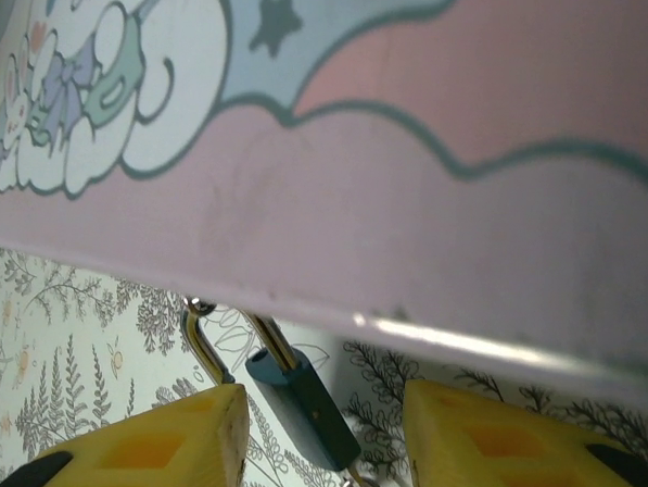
[INFO] distance from camera to the padlock at pixel x=302, y=403 (mm): 86
[INFO] distance from camera to the surface at x=12, y=324 (mm): 290
[INFO] distance from camera to the surface at x=123, y=298 (mm): 195
